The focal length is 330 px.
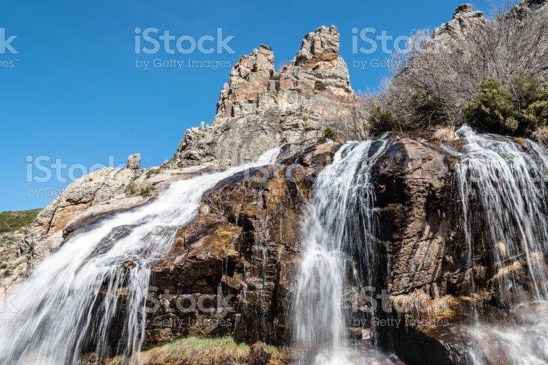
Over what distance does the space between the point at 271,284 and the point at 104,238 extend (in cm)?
502

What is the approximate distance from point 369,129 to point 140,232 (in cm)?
1300

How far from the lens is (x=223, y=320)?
7072mm

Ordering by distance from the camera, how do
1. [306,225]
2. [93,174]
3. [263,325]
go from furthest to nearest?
[93,174]
[306,225]
[263,325]

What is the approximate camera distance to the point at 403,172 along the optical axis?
723 centimetres

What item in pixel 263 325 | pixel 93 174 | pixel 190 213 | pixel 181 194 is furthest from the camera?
pixel 93 174

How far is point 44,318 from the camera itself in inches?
282

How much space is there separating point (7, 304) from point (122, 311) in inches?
154

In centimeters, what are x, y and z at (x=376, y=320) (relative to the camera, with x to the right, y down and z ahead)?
(227, 304, 697)

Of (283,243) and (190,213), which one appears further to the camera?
(190,213)

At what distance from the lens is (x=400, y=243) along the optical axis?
23.0ft

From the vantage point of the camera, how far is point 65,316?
7023 mm

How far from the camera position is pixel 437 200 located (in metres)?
7.15

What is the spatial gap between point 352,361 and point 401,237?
2.79m

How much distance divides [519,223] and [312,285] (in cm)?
512

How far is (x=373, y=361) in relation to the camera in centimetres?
643

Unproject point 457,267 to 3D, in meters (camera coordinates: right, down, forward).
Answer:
(4.16, 1.91, 7.05)

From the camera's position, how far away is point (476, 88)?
14.0m

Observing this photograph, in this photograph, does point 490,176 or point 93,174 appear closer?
point 490,176

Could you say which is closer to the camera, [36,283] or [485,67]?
[36,283]

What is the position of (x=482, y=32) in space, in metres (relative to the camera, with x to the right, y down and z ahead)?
(9.83, -7.03, 15.06)

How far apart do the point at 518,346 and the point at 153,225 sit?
9.02 meters

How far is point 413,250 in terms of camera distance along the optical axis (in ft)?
23.0
